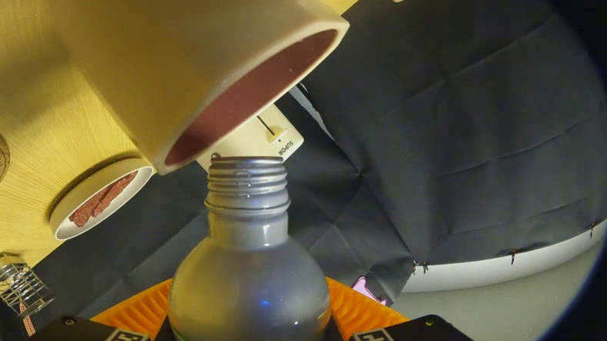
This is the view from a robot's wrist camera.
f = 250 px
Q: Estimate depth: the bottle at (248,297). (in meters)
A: 0.070 m
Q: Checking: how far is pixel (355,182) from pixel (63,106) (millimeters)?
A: 1110 mm
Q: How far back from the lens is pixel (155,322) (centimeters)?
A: 7.0 cm
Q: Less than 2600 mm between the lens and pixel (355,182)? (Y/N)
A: Y
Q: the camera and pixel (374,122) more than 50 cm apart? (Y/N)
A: Y
